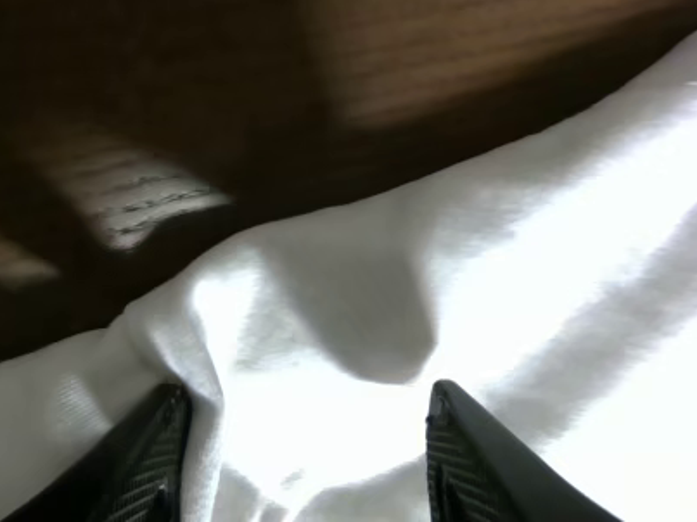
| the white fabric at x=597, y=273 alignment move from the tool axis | right 6.2 cm, then up 1.0 cm |
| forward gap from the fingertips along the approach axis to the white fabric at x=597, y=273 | 2.7 cm |
